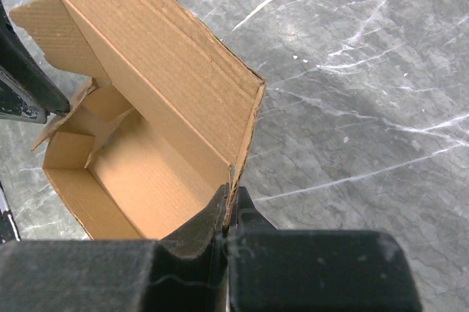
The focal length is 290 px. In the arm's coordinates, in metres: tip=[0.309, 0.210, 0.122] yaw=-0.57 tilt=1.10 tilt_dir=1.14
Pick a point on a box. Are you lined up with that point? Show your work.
Box: at (130, 34)
Going straight down, the gripper lands at: (273, 202)
Gap right in the image ≈ -0.053 m
Gap up in the image ≈ 0.086 m
Image right, in the arm's axes = (cos(yaw), sin(yaw)) = (cos(-0.57), sin(-0.57)) = (0.842, -0.540)
Image up, in the arm's axes = (-sin(yaw), cos(yaw)) = (0.540, 0.842)
Move = gap right × image right + gap up × image up = -0.053 × (0.842, -0.540) + 0.086 × (0.540, 0.842) = (0.002, 0.101) m
Target = tip + move = (0.309, 0.210) + (0.002, 0.101) = (0.311, 0.311) m
Distance to move = √(0.002² + 0.101²) = 0.101 m
Lined up (within 0.02 m)? 0.101 ≥ 0.02, so no
